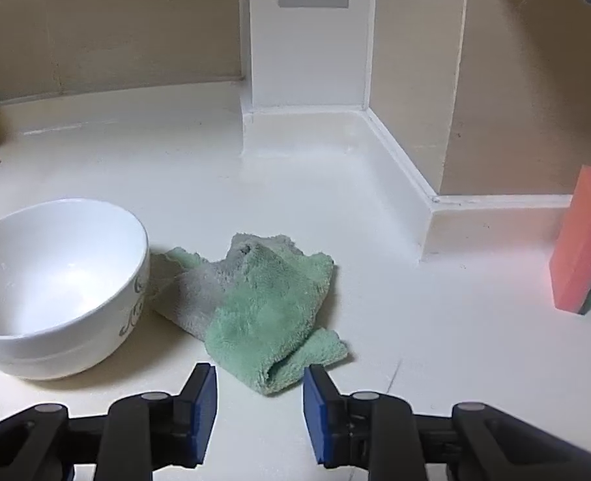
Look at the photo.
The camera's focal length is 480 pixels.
Prompt: Taking depth into account, what's the distance between the counter at column 438, row 357 and the green-and-grey cloth at column 258, row 305?
Response: 13.9 cm

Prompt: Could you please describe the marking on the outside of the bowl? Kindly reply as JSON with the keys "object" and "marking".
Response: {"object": "bowl", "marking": "curling, scroll-like decoration"}

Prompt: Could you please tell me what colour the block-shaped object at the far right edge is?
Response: It is mostly a pinkish red.

Prompt: Find the distance between the surface at column 560, row 44 and the camera.
Response: 34.0 cm

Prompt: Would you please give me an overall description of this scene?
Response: A crumpled cloth lies on a pale counter, with a bowl to its left and a block-shaped item at the right edge of the view. Behind them are tan wall surfaces and a white corner section. The two dark fingers of a gripper reach in from the bottom of the photo.

